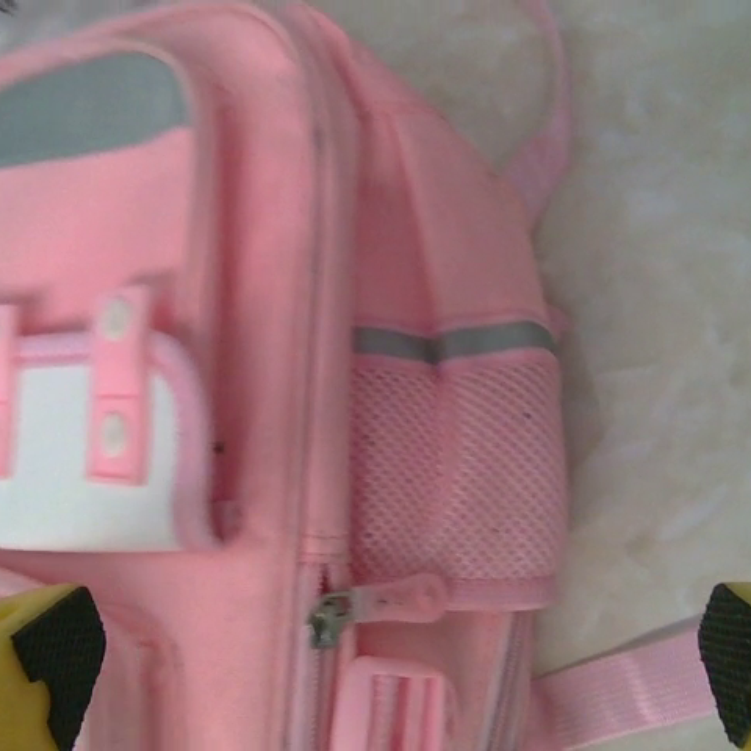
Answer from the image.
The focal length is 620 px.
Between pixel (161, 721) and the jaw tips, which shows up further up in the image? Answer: The jaw tips.
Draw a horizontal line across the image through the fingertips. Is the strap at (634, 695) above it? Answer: No.
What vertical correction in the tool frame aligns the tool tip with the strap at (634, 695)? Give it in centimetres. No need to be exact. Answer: 12 cm down.
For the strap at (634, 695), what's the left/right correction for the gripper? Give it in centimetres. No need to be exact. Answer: 8 cm right.
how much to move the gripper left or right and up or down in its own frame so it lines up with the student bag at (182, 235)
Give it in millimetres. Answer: 65 mm left and 32 mm up.
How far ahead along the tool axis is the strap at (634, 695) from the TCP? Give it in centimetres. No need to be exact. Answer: About 8 cm.
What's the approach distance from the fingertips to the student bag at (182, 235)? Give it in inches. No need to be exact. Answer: About 5 in.
